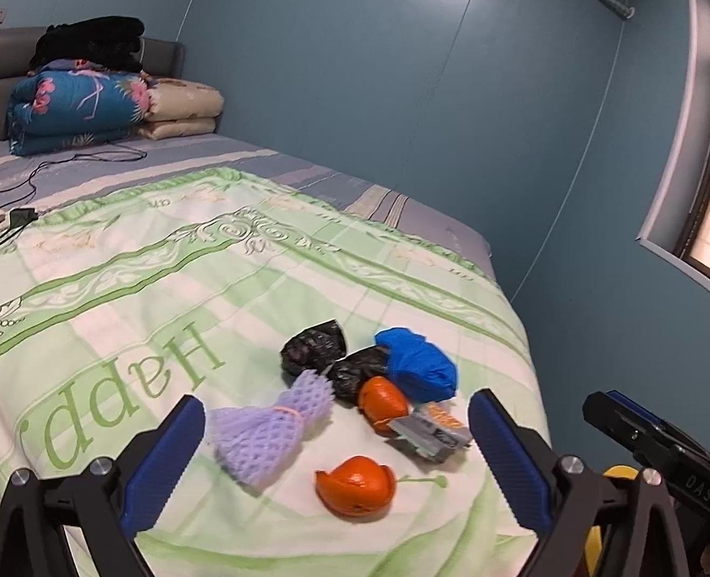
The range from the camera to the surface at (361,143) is 66.1 inches.
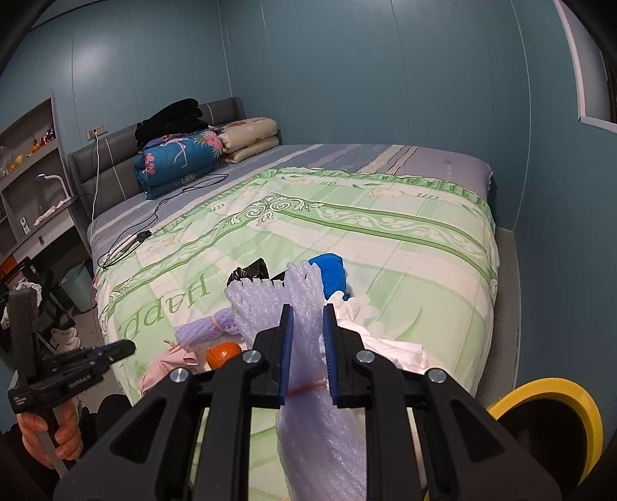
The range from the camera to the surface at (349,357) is 3.2 inches.
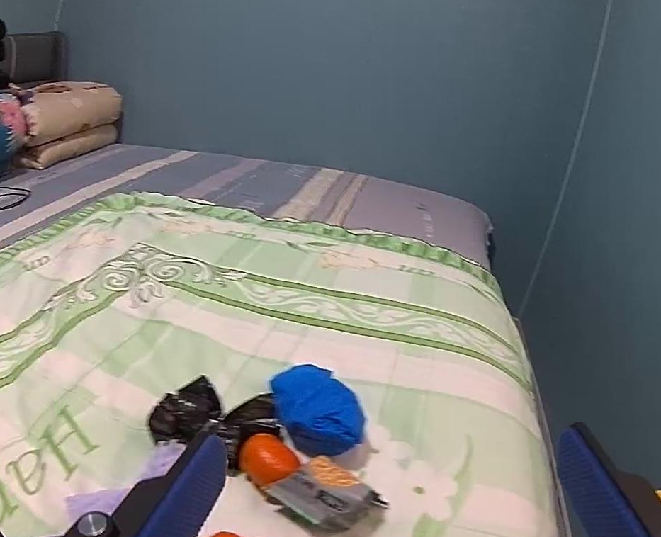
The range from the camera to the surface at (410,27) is 59.7 inches.
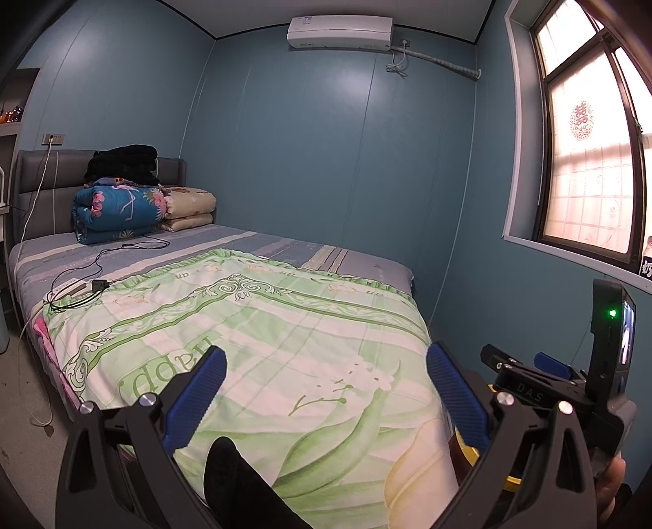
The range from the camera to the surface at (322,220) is 76.3 inches.
